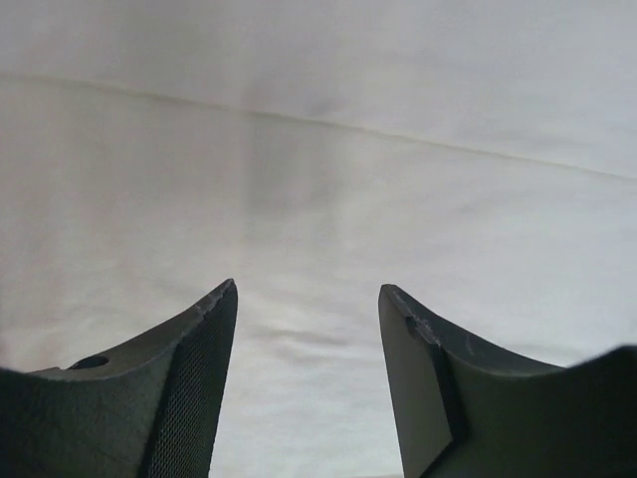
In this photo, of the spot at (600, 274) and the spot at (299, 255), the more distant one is the spot at (600, 274).
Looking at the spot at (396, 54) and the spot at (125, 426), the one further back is the spot at (396, 54).
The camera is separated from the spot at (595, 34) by 19.1cm.
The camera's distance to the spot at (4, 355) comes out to 19.5cm.
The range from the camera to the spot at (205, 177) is 18.1cm.
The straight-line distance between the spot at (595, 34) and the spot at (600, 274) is 15.0cm.
